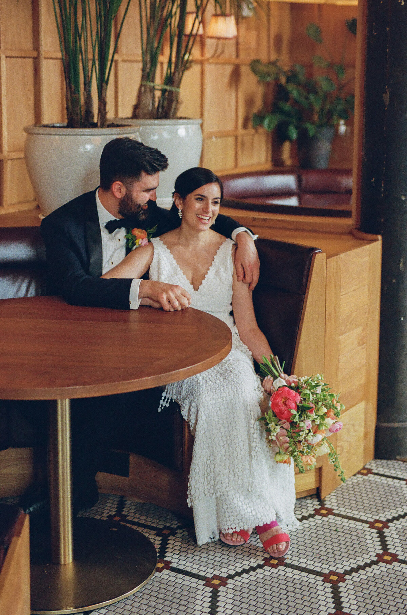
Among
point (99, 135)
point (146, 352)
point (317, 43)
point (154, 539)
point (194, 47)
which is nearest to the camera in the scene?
point (146, 352)

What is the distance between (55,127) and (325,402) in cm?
175

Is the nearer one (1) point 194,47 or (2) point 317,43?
(1) point 194,47

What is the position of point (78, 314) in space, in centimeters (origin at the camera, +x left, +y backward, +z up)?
(41, -236, -2)

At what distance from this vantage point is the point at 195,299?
110 inches

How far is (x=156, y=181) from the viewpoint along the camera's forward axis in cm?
278

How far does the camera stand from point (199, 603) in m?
2.20

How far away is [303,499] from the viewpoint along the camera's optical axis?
288 centimetres

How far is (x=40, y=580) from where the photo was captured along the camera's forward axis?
2207mm

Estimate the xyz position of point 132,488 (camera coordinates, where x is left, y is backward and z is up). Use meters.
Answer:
(0.28, -2.83, -0.71)

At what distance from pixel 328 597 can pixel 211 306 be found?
3.65ft

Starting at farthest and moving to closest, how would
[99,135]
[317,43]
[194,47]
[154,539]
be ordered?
[317,43] → [194,47] → [99,135] → [154,539]

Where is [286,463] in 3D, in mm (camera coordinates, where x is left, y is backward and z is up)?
(-281, -2428, -526)

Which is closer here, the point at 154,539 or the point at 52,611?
the point at 52,611

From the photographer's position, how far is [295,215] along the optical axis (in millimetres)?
3770

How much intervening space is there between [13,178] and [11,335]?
2229mm

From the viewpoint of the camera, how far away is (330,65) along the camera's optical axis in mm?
7484

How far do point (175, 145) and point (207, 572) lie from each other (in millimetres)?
2025

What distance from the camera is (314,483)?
2.89 meters

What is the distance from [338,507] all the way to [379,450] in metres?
0.54

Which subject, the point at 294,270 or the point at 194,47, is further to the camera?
the point at 194,47

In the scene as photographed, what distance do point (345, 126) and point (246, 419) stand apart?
5.72 m

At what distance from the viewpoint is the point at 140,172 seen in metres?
2.71
